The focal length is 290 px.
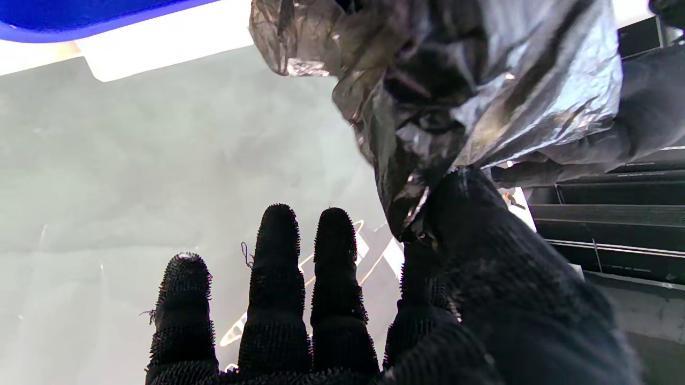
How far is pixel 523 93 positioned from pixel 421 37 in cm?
3.1

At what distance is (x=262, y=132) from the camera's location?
0.591 meters

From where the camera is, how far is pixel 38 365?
350 millimetres

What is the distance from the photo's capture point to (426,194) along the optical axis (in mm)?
85

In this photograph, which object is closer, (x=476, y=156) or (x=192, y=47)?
(x=476, y=156)

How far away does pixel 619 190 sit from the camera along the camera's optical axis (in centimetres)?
251.1

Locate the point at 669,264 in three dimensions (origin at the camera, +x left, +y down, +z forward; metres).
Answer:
(-2.466, 0.504, 2.109)

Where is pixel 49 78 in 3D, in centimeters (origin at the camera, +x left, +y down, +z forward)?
(39.2, -16.1, 39.4)

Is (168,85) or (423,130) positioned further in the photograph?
(168,85)

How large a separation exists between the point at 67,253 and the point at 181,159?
202mm

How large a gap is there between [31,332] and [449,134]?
521 millimetres

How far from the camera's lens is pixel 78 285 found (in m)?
0.386

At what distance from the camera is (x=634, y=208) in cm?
231.7

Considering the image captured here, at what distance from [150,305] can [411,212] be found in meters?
0.489

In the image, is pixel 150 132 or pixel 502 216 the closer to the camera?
pixel 502 216

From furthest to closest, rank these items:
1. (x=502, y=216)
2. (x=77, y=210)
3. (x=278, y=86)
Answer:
1. (x=278, y=86)
2. (x=77, y=210)
3. (x=502, y=216)

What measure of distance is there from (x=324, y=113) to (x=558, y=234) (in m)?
2.905

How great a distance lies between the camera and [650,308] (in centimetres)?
204.5

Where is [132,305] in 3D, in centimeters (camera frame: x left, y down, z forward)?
(29.6, 15.9, 42.3)

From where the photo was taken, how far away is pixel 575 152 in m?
0.200

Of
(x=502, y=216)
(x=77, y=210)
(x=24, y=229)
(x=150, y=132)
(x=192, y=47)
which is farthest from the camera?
(x=192, y=47)

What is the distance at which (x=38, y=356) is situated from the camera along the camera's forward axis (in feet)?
1.153

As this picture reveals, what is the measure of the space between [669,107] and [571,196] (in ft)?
10.822
